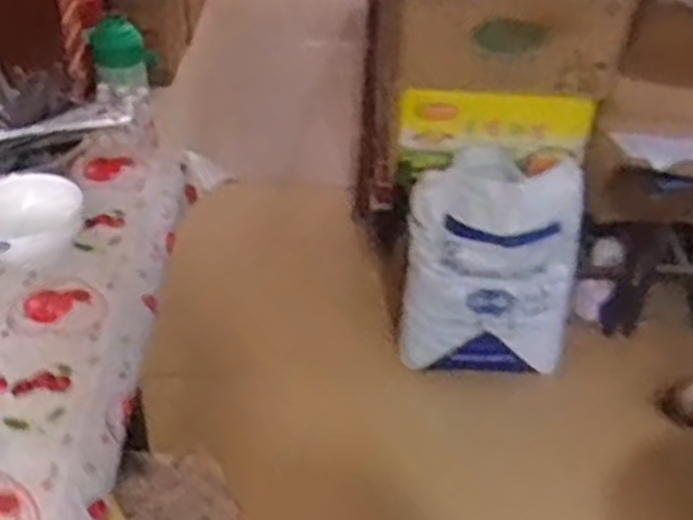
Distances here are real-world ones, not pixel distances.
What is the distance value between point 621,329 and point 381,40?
915 mm

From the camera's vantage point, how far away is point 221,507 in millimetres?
1655

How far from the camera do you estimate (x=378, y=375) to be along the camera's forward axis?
2.08m

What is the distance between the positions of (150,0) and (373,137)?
3.166 feet

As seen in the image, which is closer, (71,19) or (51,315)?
(51,315)

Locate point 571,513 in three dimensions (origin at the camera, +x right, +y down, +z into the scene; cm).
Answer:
(47.7, 53.8, 186.1)

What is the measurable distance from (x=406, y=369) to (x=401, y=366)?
0.049ft

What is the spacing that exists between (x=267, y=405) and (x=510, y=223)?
64.5 centimetres

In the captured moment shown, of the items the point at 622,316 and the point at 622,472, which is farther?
the point at 622,316

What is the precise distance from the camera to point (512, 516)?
1.87m

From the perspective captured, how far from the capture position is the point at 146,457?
1616mm

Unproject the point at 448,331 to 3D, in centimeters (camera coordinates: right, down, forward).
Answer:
(23.2, 16.3, 200.5)

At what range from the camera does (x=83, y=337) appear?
3.412ft

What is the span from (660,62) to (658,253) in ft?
1.63

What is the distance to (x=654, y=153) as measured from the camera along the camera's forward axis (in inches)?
72.15

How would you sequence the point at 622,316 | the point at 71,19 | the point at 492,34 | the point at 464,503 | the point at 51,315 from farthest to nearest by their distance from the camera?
the point at 71,19, the point at 622,316, the point at 464,503, the point at 492,34, the point at 51,315

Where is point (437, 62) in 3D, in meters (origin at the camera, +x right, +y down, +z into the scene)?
(0.186, -0.403, 1.797)

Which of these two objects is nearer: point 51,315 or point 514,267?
point 51,315

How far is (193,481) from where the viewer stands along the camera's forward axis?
164.6 cm

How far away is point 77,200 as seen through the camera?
3.864 ft

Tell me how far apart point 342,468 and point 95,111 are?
925 millimetres

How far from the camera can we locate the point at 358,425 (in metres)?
1.95

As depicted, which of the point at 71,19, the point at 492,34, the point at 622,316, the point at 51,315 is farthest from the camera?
the point at 71,19
